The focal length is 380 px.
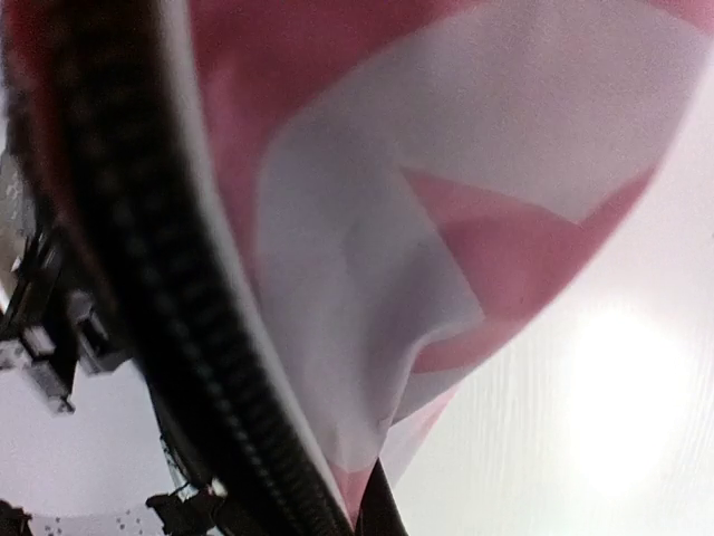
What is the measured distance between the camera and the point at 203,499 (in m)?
0.49

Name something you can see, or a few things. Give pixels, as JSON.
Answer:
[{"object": "black zipper", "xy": [146, 247]}]

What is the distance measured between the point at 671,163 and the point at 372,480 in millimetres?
225

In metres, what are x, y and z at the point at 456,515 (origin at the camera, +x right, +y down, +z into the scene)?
(0.095, 0.218, 0.283)

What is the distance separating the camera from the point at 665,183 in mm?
165

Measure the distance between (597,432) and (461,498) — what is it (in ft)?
0.44

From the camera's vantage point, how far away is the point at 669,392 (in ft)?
0.57

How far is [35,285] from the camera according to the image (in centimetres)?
14.0

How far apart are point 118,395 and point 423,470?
55.5 centimetres

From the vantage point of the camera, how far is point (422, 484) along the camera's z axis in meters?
0.30

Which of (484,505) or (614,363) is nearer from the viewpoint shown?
(614,363)

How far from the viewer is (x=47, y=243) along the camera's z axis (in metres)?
0.15

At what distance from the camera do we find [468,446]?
270 millimetres

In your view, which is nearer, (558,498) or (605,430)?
(605,430)

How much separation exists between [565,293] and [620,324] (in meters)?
0.04

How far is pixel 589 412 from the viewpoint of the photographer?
20.9 cm

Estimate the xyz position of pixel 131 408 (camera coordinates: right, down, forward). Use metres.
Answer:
(-0.400, 0.256, 0.596)

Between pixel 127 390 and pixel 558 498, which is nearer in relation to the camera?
pixel 558 498
